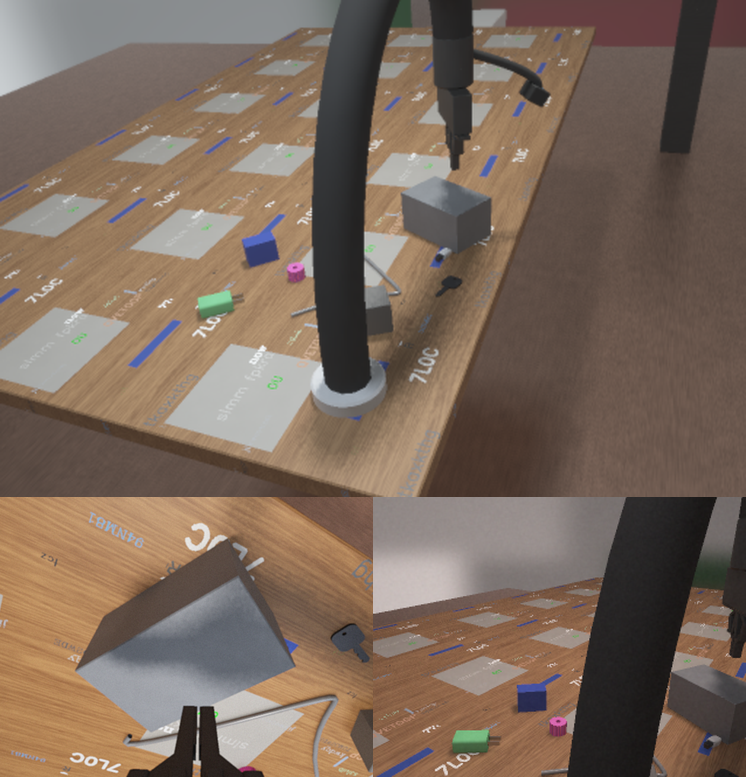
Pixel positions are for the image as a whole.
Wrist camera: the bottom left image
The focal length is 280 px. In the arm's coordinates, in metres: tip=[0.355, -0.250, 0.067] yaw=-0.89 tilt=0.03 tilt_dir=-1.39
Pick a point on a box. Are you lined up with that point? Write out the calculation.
Box: pixel (186, 642)
Where the gripper would land: (198, 651)
Offset right in the picture ≈ -0.007 m
Offset up in the picture ≈ 0.008 m
Picture right, in the arm's axes = (cos(yaw), sin(yaw)) = (cos(-0.89), sin(-0.89)) = (0.629, -0.777)
Picture up, in the arm's axes = (-sin(yaw), cos(yaw)) = (0.777, 0.629)
Move = offset right · picture right + offset up · picture up = -0.007 · (0.629, -0.777) + 0.008 · (0.777, 0.629) = (0.002, 0.010) m
Goal = tip + move = (0.355, -0.250) + (0.002, 0.010) = (0.357, -0.240) m
Distance to move = √(0.002² + 0.010²) = 0.010 m
Lined up (within 0.02 m)? 0.010 < 0.02, so yes
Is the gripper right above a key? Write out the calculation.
Key: pixel (350, 640)
Where the gripper would land: (198, 651)
Offset right in the picture ≈ 0.142 m
Offset up in the picture ≈ -0.041 m, ignoring height (the point only appears above the landing spot because of the viewpoint)
Picture right, in the arm's axes = (cos(yaw), sin(yaw)) = (cos(-0.89), sin(-0.89)) = (0.629, -0.777)
Picture up, in the arm's axes = (-sin(yaw), cos(yaw)) = (0.777, 0.629)
Move = offset right · picture right + offset up · picture up = 0.142 · (0.629, -0.777) + (-0.041) · (0.777, 0.629) = (0.057, -0.136) m
Goal = tip + move = (0.355, -0.250) + (0.057, -0.136) = (0.412, -0.386) m
Distance to move = √(0.057² + (-0.136)²) = 0.147 m
Lined up (within 0.02 m)? 0.147 ≥ 0.02, so no
